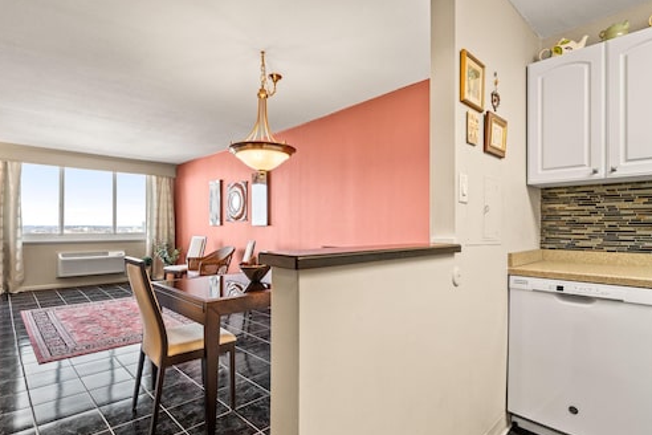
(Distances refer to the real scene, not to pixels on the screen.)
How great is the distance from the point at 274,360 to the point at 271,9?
76.4 inches

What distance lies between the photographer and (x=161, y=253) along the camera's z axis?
6535 mm

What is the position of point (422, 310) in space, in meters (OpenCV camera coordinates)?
(0.34, 0.34, 1.28)

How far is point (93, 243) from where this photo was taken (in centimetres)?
608

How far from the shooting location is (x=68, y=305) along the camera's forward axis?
442 cm

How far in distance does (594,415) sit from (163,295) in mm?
2327

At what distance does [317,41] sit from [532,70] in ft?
4.36

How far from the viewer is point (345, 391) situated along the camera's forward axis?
0.97 metres

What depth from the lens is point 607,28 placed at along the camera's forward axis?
6.98ft

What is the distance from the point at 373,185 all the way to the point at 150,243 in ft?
16.6

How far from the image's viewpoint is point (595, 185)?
2220 millimetres

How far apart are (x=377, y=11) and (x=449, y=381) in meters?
1.97

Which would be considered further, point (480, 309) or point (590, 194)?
point (590, 194)

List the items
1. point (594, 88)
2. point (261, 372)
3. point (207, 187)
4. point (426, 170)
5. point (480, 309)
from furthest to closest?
point (207, 187) → point (426, 170) → point (261, 372) → point (594, 88) → point (480, 309)

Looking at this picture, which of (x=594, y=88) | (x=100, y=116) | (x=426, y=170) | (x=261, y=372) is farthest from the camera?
(x=100, y=116)

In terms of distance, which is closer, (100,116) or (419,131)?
(419,131)

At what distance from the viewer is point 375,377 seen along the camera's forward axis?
3.48ft

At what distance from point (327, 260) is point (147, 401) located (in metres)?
1.90

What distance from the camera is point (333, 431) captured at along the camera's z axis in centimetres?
93

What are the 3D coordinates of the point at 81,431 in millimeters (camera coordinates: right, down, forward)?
(-1277, 1119, 1729)

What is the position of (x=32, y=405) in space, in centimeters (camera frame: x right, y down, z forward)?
(-176, 112, 198)

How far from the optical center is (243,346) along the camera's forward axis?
303 cm

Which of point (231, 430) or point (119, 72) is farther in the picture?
point (119, 72)
